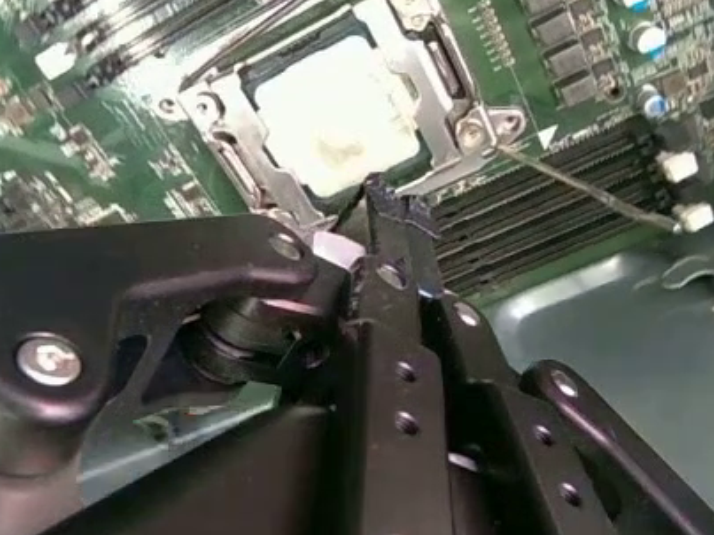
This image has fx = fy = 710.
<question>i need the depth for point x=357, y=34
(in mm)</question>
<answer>205mm</answer>
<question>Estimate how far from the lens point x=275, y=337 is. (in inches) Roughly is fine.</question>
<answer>4in</answer>
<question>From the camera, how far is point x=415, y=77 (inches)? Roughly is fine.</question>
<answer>8in</answer>
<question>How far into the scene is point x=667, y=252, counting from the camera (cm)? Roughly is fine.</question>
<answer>24cm</answer>
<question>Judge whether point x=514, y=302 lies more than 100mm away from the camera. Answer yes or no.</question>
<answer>Yes</answer>
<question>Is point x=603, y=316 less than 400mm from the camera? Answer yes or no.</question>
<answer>Yes</answer>
